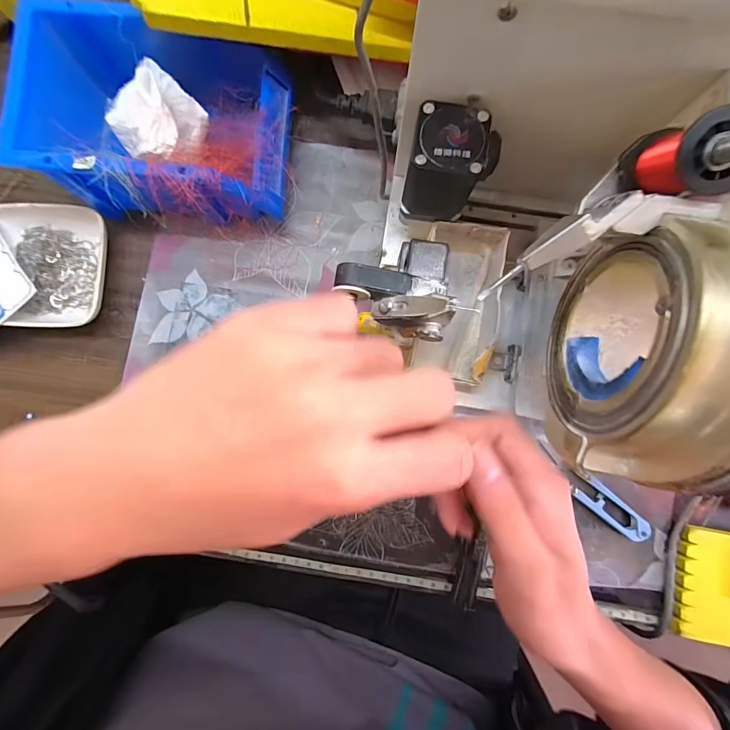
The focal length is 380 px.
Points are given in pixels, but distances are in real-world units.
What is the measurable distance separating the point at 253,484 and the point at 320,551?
0.223 meters

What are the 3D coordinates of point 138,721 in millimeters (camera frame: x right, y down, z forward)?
(-152, 239, 250)

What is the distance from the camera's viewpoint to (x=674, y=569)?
298mm

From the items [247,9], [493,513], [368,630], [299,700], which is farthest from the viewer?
[368,630]

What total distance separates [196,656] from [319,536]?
0.473 feet

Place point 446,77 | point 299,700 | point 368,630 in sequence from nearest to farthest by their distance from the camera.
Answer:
point 446,77
point 299,700
point 368,630

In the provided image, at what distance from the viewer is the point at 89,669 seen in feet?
0.807

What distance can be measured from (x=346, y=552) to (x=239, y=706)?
0.462ft

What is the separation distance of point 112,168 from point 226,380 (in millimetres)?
219

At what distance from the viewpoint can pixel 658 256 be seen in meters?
0.143

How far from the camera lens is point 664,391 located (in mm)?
130

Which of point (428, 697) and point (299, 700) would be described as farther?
point (428, 697)

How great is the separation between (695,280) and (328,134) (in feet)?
1.000

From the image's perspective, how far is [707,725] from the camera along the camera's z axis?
192mm

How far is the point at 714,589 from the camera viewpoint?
0.963ft

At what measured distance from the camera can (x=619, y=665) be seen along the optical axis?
19.0 centimetres

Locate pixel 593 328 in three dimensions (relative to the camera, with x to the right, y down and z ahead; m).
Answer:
(0.119, -0.019, 0.199)

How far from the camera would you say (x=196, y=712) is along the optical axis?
10.75 inches

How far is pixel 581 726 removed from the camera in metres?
0.228

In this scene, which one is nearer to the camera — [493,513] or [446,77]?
[493,513]

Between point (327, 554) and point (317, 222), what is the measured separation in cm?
27.5

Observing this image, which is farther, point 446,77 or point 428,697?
point 428,697

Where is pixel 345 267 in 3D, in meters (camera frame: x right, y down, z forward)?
(-0.010, -0.048, 0.185)
